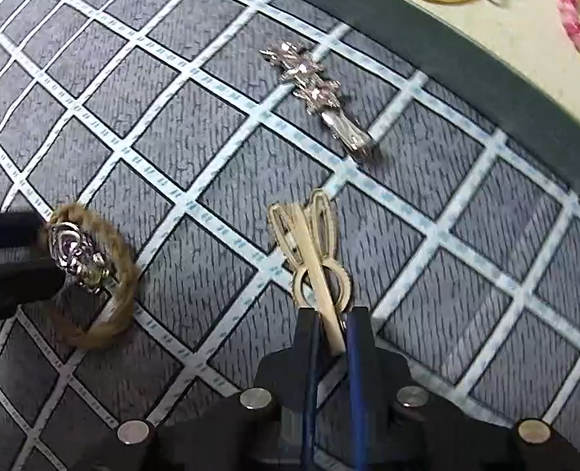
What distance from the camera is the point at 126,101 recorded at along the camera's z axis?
0.151 m

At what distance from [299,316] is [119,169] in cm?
9.0

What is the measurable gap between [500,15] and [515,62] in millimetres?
27

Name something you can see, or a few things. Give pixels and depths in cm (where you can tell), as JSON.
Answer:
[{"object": "cream hair clip", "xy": [311, 249], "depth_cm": 13.1}, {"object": "braided bracelet", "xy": [97, 278]}]

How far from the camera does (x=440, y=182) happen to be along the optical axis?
0.429ft

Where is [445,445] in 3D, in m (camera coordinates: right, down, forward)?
(0.028, 0.040, 0.063)

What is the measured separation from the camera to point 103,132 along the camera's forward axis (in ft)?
0.492

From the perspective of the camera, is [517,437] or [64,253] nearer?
[517,437]

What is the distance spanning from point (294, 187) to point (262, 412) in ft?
0.263

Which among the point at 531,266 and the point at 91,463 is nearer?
the point at 91,463

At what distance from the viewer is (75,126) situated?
6.00 inches

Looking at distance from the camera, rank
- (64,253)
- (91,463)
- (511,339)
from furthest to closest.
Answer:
(64,253) → (511,339) → (91,463)

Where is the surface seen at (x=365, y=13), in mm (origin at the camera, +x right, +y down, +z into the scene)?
(27, -83, 131)

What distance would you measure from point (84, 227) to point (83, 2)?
13.1cm

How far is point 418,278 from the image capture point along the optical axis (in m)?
0.126

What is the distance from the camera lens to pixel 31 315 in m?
0.139

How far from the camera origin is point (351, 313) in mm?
115

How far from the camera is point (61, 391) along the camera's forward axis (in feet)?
0.435
